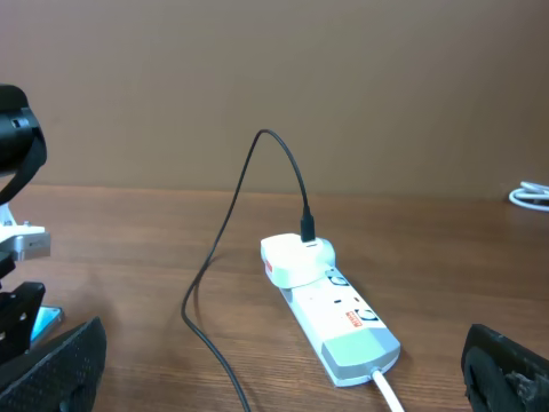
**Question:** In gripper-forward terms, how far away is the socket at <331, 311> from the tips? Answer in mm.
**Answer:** ~196 millimeters

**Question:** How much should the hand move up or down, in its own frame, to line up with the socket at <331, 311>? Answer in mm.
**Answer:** down: 158 millimeters

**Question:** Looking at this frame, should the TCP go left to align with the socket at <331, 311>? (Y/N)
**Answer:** N

